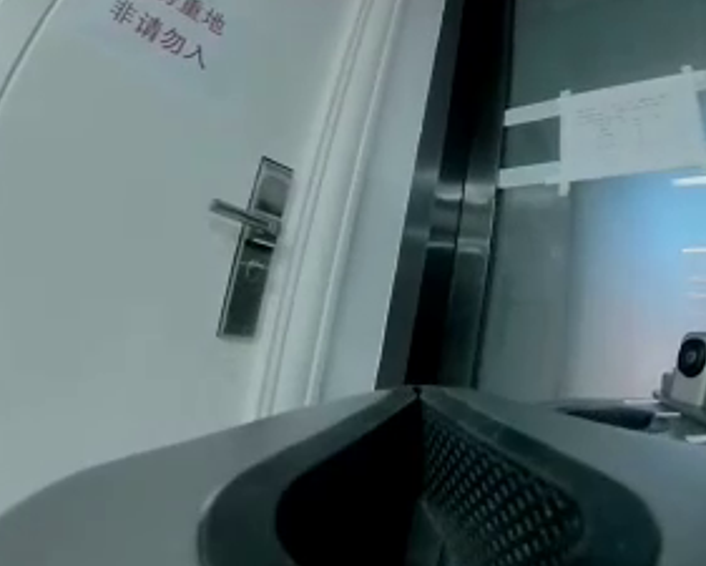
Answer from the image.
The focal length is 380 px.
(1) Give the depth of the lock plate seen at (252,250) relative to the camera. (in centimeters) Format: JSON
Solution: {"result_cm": 68.9}
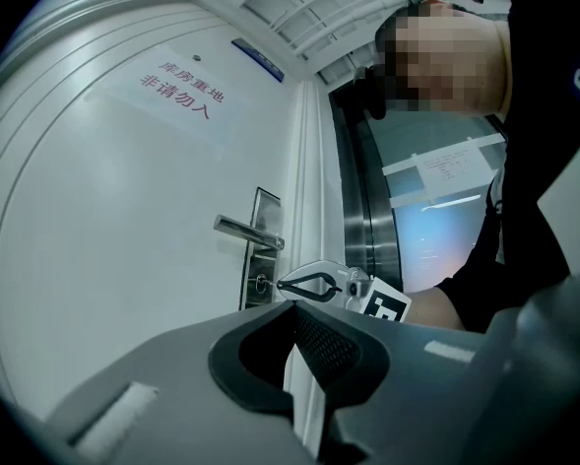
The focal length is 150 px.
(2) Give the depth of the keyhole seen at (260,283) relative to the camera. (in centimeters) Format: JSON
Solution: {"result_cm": 28.3}
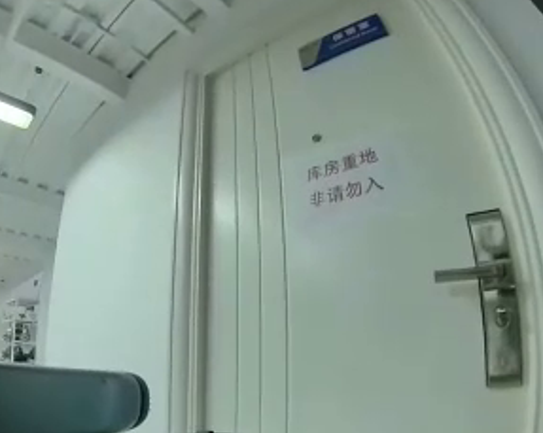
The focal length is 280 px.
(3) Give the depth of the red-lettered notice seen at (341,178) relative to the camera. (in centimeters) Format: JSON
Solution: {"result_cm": 75.9}
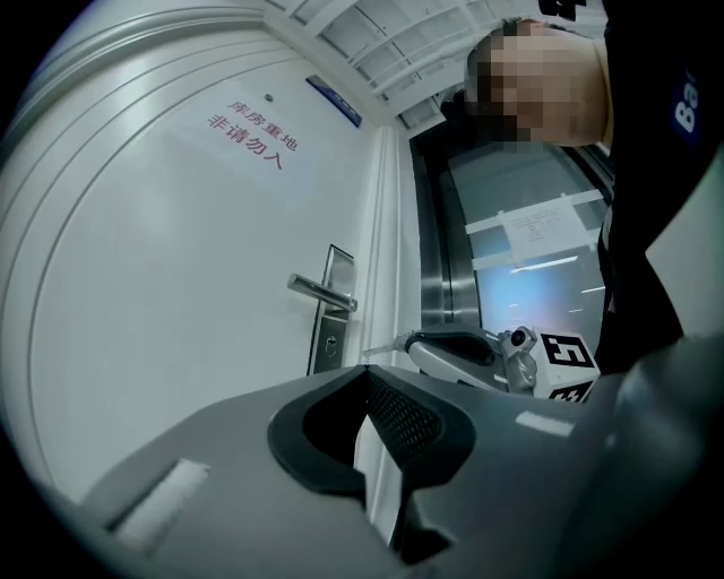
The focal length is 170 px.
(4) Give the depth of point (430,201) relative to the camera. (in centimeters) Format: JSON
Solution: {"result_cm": 74.9}
